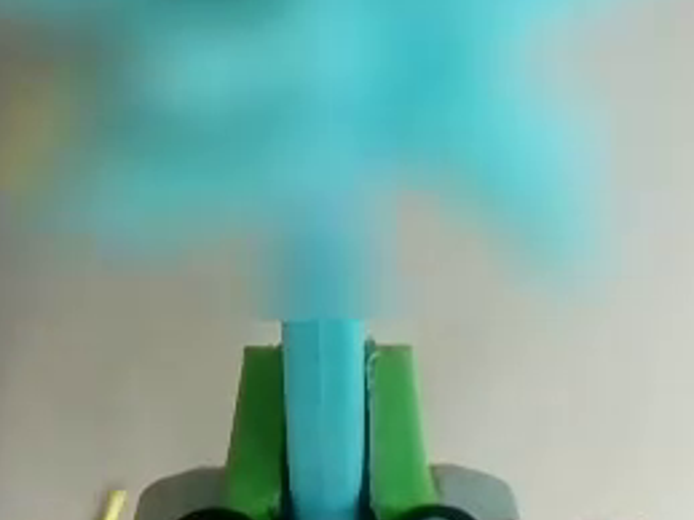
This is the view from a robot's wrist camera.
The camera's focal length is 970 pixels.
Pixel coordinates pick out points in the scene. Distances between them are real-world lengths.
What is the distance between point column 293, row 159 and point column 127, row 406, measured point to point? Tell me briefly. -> Best guess: 126 millimeters.
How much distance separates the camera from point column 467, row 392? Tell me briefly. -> Approximately 247 millimeters.
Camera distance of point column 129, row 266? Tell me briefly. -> Roughly 196 millimeters from the viewpoint.
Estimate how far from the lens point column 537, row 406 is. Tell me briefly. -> Estimated at 260 millimeters.
